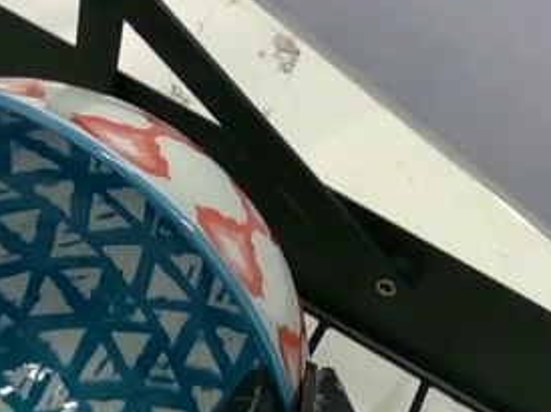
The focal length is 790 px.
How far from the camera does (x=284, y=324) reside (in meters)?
0.131

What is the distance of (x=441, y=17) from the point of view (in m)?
0.371

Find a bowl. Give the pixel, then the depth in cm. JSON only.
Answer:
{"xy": [17, 290], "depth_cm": 19.0}

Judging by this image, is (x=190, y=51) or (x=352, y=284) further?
(x=352, y=284)

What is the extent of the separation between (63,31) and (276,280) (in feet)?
0.750

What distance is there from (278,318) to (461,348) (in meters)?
0.107

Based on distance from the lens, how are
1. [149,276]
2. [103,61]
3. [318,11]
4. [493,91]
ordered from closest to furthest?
[149,276]
[103,61]
[493,91]
[318,11]

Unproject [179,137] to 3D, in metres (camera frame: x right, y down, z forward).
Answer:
(-0.017, -0.012, 0.142)

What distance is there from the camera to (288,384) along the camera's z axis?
0.126 metres

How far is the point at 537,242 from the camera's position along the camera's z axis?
1.052 feet

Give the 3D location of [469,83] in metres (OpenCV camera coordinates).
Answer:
(0.092, -0.057, 0.372)

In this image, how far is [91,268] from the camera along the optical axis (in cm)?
18.8

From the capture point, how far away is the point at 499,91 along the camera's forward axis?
363 millimetres

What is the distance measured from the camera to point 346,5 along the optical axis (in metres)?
0.402

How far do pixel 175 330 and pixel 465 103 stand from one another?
0.773 ft

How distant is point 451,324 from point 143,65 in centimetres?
17.7

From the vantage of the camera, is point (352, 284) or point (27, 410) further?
point (352, 284)

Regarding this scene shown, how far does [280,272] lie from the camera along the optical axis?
0.139 meters
